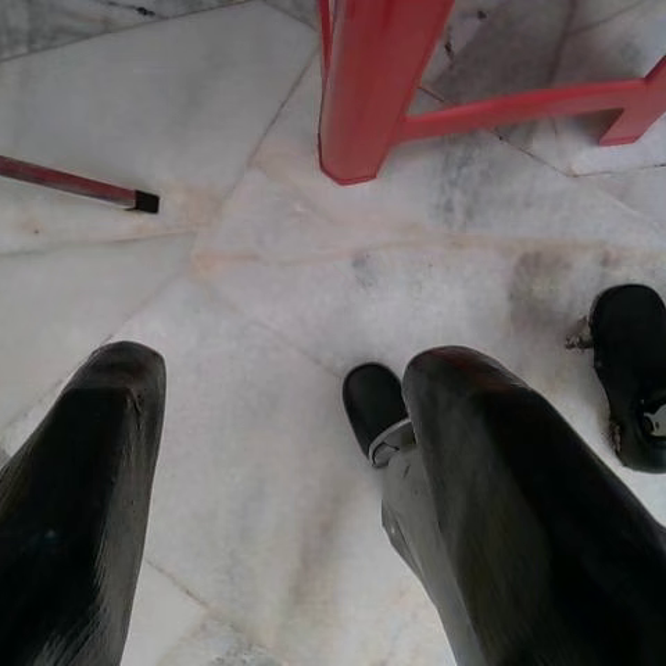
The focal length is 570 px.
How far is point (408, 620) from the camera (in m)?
0.637
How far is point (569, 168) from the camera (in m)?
0.616
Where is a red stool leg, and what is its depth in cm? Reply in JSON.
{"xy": [385, 40], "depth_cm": 36.7}
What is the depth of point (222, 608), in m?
0.669
